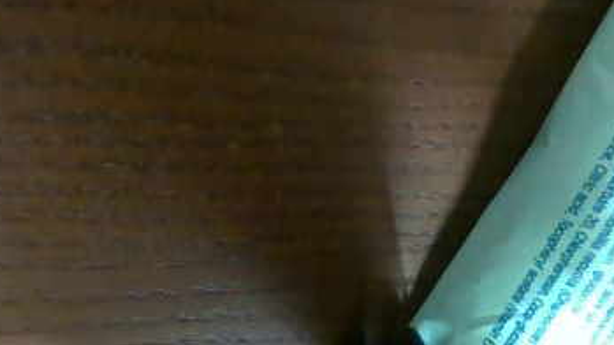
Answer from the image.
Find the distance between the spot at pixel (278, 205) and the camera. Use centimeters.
Around 8.3 cm.
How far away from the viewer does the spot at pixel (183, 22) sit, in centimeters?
Around 7.1 cm.
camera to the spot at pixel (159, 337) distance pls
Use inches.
Around 3.5 in.
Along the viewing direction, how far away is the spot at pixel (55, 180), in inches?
Around 3.0 in.
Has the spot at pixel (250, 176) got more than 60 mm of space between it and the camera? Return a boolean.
True
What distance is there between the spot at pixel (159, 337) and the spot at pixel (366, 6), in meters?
Around 0.057 m.
